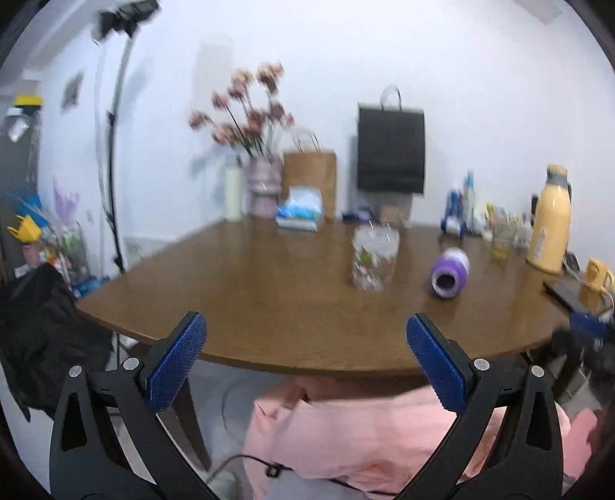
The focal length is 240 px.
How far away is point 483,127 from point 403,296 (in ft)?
3.334

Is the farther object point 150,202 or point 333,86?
point 150,202

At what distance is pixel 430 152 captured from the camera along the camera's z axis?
850 millimetres

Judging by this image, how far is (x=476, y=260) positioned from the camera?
1.661 feet

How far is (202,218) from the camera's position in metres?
1.029

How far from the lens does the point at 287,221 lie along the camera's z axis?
2.419 ft

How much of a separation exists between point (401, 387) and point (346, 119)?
913 millimetres

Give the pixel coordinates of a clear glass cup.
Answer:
[374, 259]

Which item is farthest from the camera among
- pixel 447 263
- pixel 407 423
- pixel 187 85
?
pixel 187 85

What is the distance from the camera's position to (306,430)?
0.613 ft

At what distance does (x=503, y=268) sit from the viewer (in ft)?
1.469

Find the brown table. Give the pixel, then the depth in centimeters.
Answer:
(269, 292), 33.6 centimeters

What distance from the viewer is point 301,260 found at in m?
0.473

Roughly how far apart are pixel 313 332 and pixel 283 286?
4.66 inches

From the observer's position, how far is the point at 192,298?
0.992 ft

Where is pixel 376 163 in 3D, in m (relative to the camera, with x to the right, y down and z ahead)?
(0.247, -0.286, 0.777)

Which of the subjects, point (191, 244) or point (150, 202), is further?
point (150, 202)

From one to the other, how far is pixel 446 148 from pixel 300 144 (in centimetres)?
63.0

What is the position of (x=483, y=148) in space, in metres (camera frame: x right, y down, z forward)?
(0.822, -0.445, 0.801)
